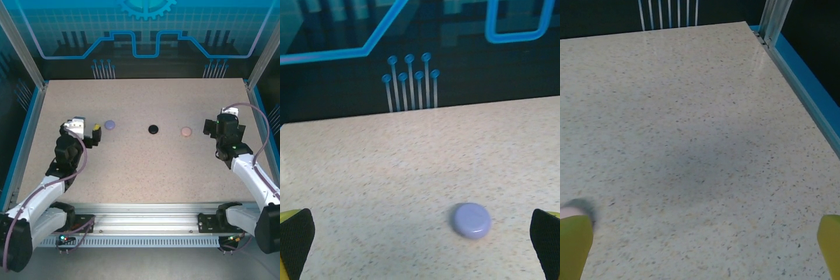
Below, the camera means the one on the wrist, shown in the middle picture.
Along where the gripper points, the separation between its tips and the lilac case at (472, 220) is 0.144m.
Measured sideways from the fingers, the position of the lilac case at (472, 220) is 0.064m right.
